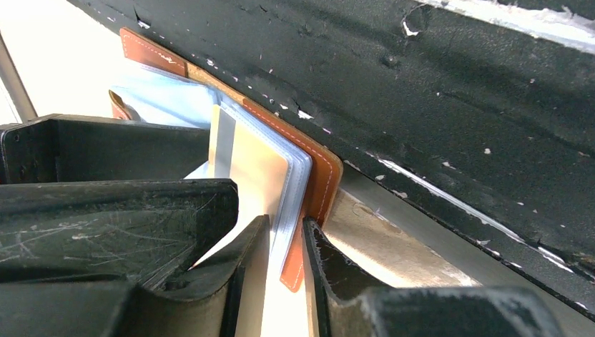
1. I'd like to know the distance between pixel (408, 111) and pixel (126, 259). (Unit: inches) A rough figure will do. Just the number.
4
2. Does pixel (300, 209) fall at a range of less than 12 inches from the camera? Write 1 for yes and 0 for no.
1
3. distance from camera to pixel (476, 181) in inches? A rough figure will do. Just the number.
4
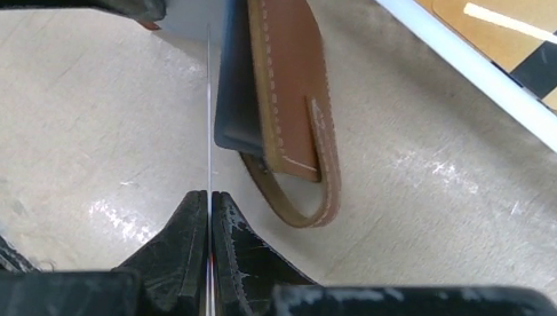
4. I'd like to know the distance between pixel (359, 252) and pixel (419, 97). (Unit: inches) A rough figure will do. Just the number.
3
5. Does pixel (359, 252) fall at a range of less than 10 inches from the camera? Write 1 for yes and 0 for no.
1
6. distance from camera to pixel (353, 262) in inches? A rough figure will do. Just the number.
8
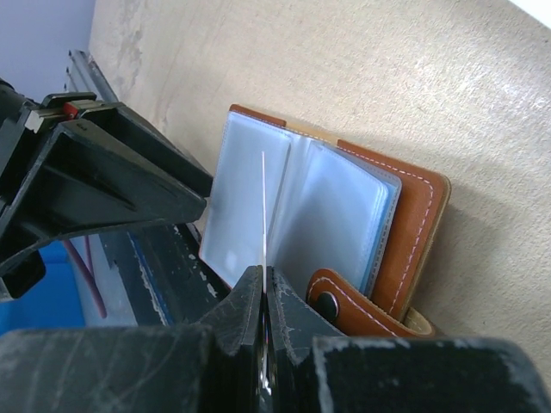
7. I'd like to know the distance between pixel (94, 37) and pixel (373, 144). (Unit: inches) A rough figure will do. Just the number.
21
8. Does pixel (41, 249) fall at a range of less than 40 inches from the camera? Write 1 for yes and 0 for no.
1
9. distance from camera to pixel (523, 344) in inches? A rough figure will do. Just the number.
4
